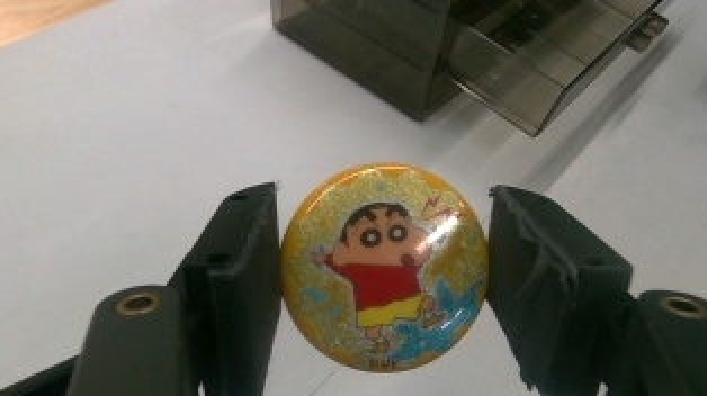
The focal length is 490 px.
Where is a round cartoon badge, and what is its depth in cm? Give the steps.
Pixel: (386, 244)
Edges: (282, 267), (487, 267)
Size in the image = 487 - 282 = 205 px
Actual size: about 4.0 cm
Depth = focal length * actual size / size in the image = 490 * 4.0 / 205 = 9.6 cm
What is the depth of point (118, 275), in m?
0.23
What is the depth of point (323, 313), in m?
0.09
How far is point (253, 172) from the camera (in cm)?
26.8
